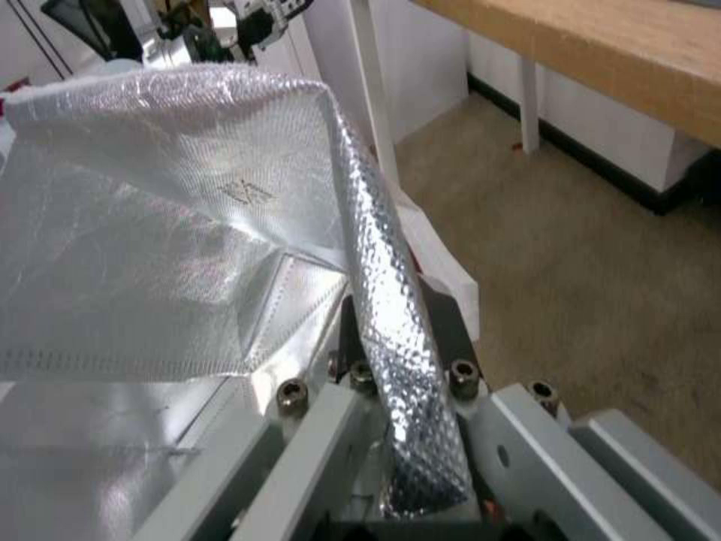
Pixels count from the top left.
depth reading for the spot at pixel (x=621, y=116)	38.1 inches
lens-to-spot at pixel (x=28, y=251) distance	7.5 inches
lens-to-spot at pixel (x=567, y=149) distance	47.4 inches
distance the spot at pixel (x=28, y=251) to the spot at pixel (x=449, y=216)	46.2 inches
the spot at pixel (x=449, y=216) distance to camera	49.3 inches
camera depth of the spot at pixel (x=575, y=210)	42.3 inches
